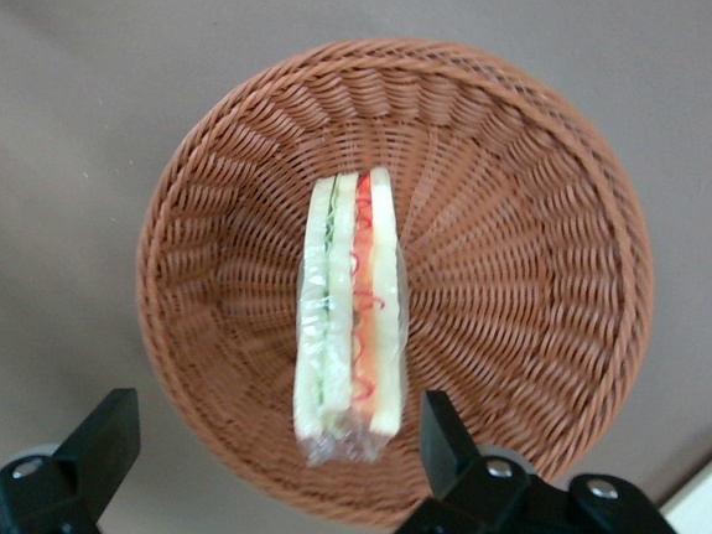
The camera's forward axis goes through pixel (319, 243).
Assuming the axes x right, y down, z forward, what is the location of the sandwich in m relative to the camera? (0.016, 0.040, 0.234)
